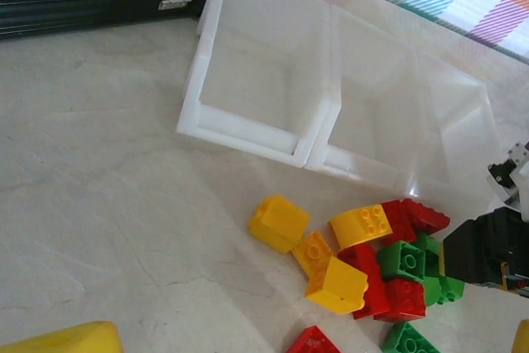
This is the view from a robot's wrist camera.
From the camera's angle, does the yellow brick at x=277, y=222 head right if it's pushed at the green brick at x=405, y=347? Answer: Yes
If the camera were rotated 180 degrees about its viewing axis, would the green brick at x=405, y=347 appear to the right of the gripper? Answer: No
